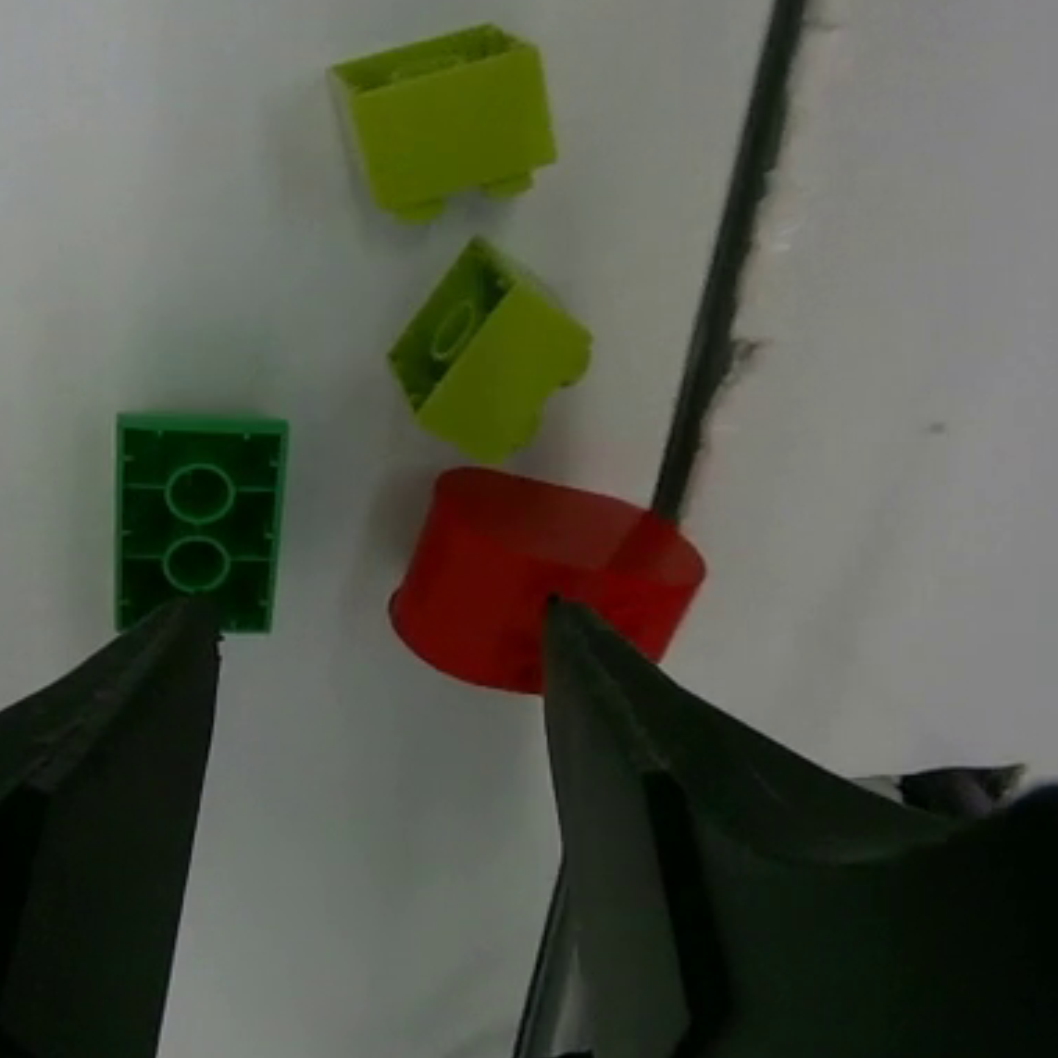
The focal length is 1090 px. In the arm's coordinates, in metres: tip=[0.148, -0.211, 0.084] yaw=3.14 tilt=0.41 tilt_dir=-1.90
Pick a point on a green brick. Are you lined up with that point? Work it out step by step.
Green brick: pixel (201, 479)
Spot straight below the gripper: (331, 383)
Gap right in the image ≈ -0.027 m
Gap up in the image ≈ -0.010 m
Image right, in the arm's axes = (cos(yaw), sin(yaw)) = (cos(3.14), sin(3.14)) = (-1.000, 0.002)
Image up, in the arm's axes = (-sin(yaw), cos(yaw)) = (-0.002, -1.000)
Move = gap right · image right + gap up · image up = -0.027 · (-1.000, 0.002) + (-0.010) · (-0.002, -1.000) = (0.027, 0.010) m
Target = tip + move = (0.148, -0.211) + (0.027, 0.010) = (0.175, -0.201) m
Distance to move = √(0.027² + 0.010²) = 0.029 m
Lined up (within 0.02 m)? 0.029 ≥ 0.02, so no
